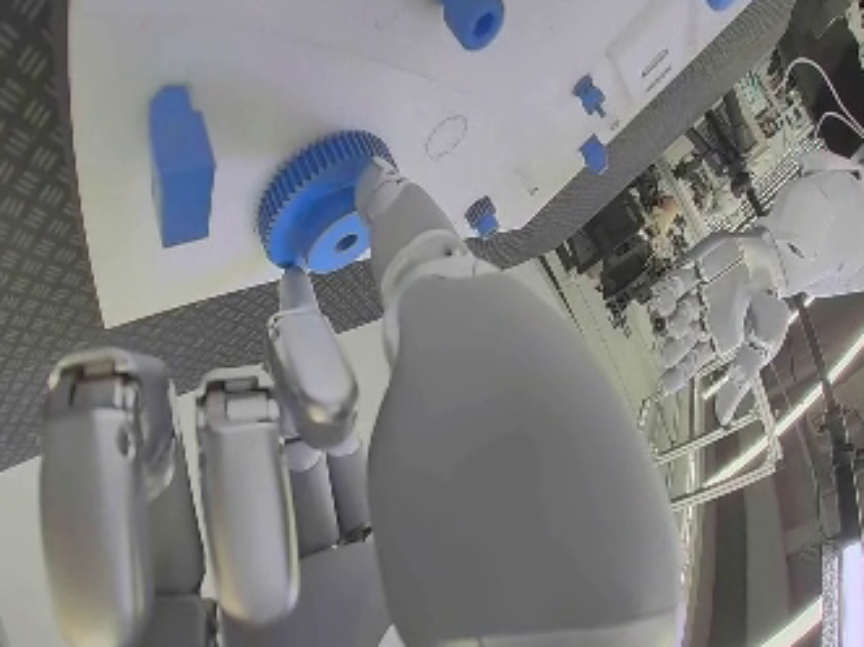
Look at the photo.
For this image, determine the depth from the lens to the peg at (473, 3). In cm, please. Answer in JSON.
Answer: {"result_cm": 6.9}
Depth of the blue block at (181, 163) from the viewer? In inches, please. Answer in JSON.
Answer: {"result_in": 2.6}
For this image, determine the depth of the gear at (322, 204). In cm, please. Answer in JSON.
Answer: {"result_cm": 12.7}
